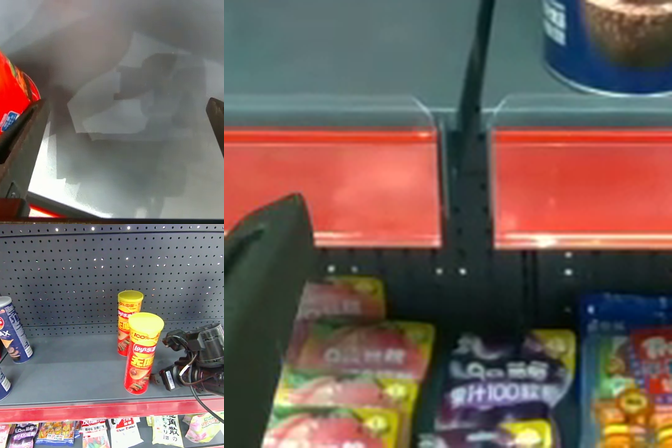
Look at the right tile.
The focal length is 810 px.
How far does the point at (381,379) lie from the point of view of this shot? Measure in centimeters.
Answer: Close to 66.9 cm.
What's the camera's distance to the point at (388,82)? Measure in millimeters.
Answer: It's about 289 mm away.
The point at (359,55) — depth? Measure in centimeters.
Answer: The camera is 30.8 cm from the point at (359,55).
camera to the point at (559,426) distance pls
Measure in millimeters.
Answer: I'd estimate 631 mm.
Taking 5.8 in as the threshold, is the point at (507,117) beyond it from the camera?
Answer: yes
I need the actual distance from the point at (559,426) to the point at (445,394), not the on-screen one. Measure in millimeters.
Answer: It comes to 99 mm.
